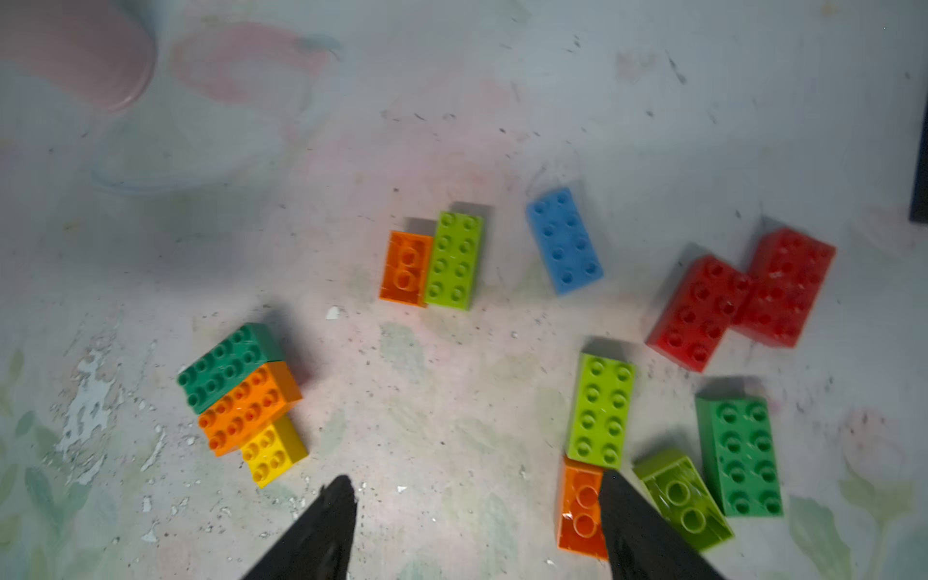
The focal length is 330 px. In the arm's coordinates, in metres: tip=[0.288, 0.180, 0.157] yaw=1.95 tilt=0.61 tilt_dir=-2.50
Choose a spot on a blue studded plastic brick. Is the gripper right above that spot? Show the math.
Blue studded plastic brick: pixel (556, 222)
Spot straight below the gripper: (506, 398)
Offset right in the image ≈ 0.037 m
Offset up in the image ≈ 0.115 m
Image right, in the arm's axes = (cos(yaw), sin(yaw)) = (cos(1.95), sin(1.95)) = (-0.370, 0.929)
Image up, in the arm's axes = (-sin(yaw), cos(yaw)) = (-0.929, -0.370)
Move = offset right × image right + offset up × image up = 0.037 × (-0.370, 0.929) + 0.115 × (-0.929, -0.370) = (-0.121, -0.008) m
New position = tip + move = (0.288, 0.180) + (-0.121, -0.008) = (0.167, 0.172) m
Length of the move = √((-0.121)² + (-0.008)²) = 0.121 m
Lined up (within 0.02 m)? 0.121 ≥ 0.02, so no
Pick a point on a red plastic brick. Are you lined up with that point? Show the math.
Red plastic brick: pixel (713, 291)
Spot straight below the gripper: (506, 398)
Offset right in the image ≈ 0.133 m
Offset up in the image ≈ 0.069 m
Image right, in the arm's axes = (cos(yaw), sin(yaw)) = (cos(1.95), sin(1.95)) = (-0.370, 0.929)
Image up, in the arm's axes = (-sin(yaw), cos(yaw)) = (-0.929, -0.370)
Move = offset right × image right + offset up × image up = 0.133 × (-0.370, 0.929) + 0.069 × (-0.929, -0.370) = (-0.113, 0.098) m
New position = tip + move = (0.288, 0.180) + (-0.113, 0.098) = (0.175, 0.278) m
Length of the move = √((-0.113)² + 0.098²) = 0.150 m
Lined up (within 0.02 m)? 0.150 ≥ 0.02, so no
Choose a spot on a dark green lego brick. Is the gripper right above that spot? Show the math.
Dark green lego brick: pixel (224, 367)
Spot straight below the gripper: (506, 398)
Offset right in the image ≈ -0.211 m
Offset up in the image ≈ 0.019 m
Image right, in the arm's axes = (cos(yaw), sin(yaw)) = (cos(1.95), sin(1.95)) = (-0.370, 0.929)
Image up, in the arm's axes = (-sin(yaw), cos(yaw)) = (-0.929, -0.370)
Move = offset right × image right + offset up × image up = -0.211 × (-0.370, 0.929) + 0.019 × (-0.929, -0.370) = (0.060, -0.203) m
New position = tip + move = (0.288, 0.180) + (0.060, -0.203) = (0.348, -0.023) m
Length of the move = √(0.060² + (-0.203)²) = 0.212 m
Lined up (within 0.02 m)? 0.212 ≥ 0.02, so no
